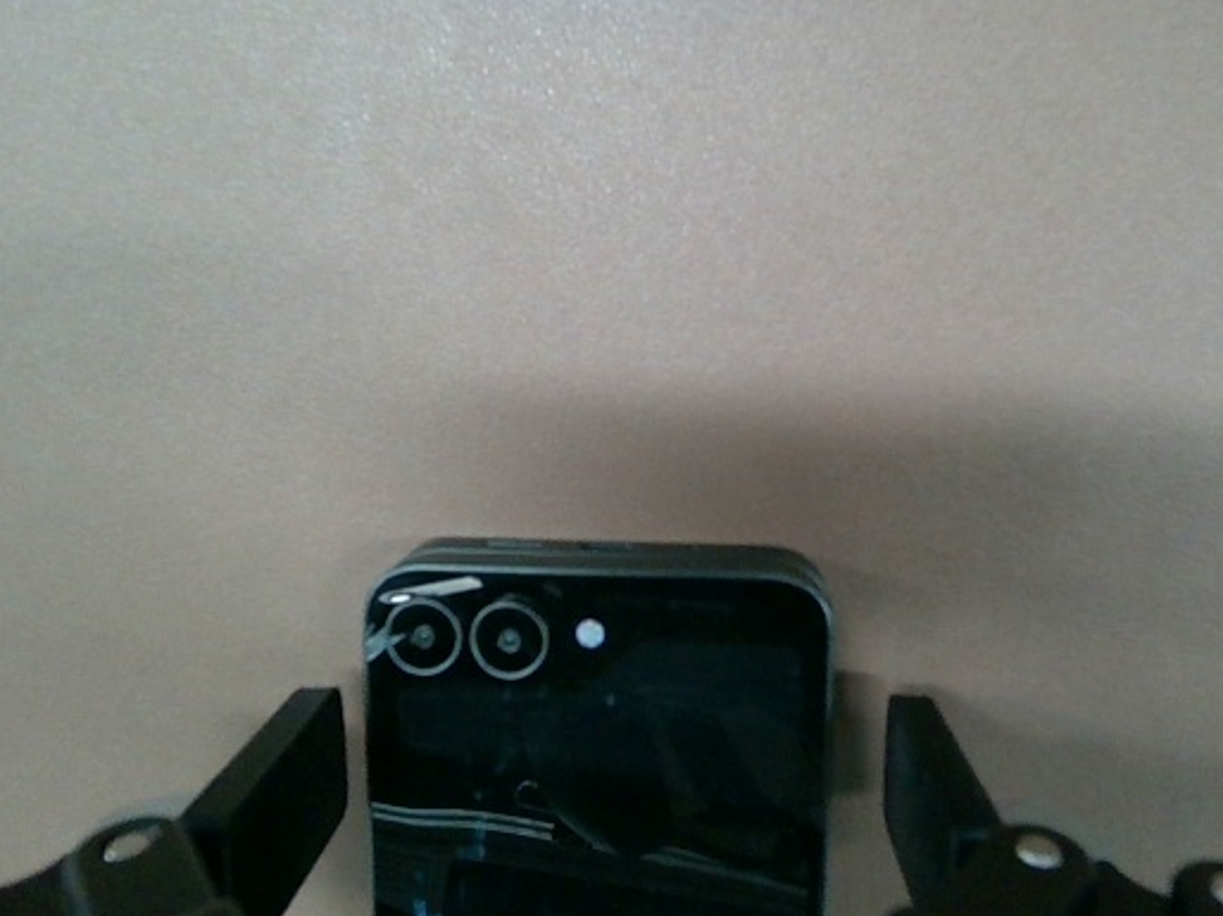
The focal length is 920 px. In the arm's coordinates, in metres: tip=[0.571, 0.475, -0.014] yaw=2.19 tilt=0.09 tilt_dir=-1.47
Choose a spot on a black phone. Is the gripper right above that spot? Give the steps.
Black phone: pixel (600, 762)
Spot straight below the gripper: (623, 717)
Error right in the picture ≈ 0.000 m
Error up in the picture ≈ 0.005 m (as if seen from straight overhead; perspective puts the point's pixel below the landing spot)
Picture right, in the arm's axes = (cos(yaw), sin(yaw)) = (cos(2.19), sin(2.19)) = (-0.580, 0.814)
Picture up, in the arm's axes = (-sin(yaw), cos(yaw)) = (-0.814, -0.580)
Move = error right × picture right + error up × picture up = 0.000 × (-0.580, 0.814) + 0.005 × (-0.814, -0.580) = (-0.004, -0.003) m
Goal = tip + move = (0.571, 0.475) + (-0.004, -0.003) = (0.567, 0.472) m
Length of the move = √((-0.004)² + (-0.003)²) = 0.005 m
Lined up (within 0.02 m)? 0.005 < 0.02, so yes
